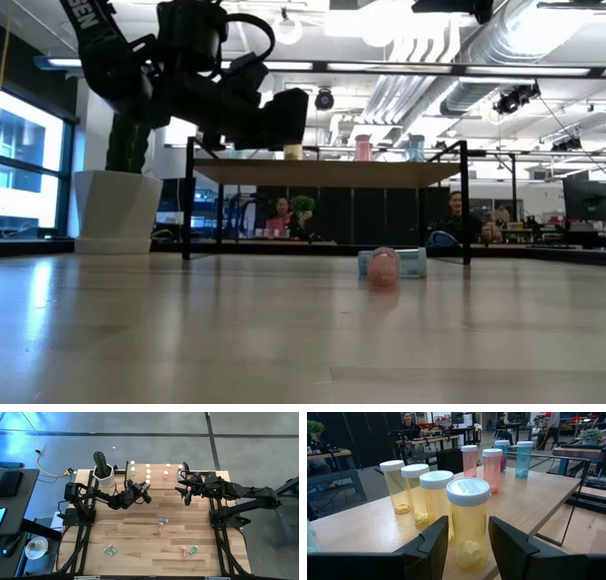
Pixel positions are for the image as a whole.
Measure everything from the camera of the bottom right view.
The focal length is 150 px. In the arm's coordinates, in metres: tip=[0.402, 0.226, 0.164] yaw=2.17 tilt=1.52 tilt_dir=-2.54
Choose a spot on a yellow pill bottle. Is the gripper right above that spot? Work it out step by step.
Yellow pill bottle: pixel (468, 524)
Spot straight below the gripper: (471, 523)
Error right in the image ≈ -0.003 m
Error up in the image ≈ -0.017 m
Image right, in the arm's axes = (cos(yaw), sin(yaw)) = (cos(2.17), sin(2.17)) = (-0.564, 0.826)
Image up, in the arm's axes = (-sin(yaw), cos(yaw)) = (-0.826, -0.564)
Move = error right × image right + error up × image up = -0.003 × (-0.564, 0.826) + (-0.017) × (-0.826, -0.564) = (0.016, 0.007) m
New position = tip + move = (0.402, 0.226) + (0.016, 0.007) = (0.418, 0.233) m
Distance to move = √(0.016² + 0.007²) = 0.017 m
Lined up (within 0.02 m)? 0.017 < 0.02, so yes
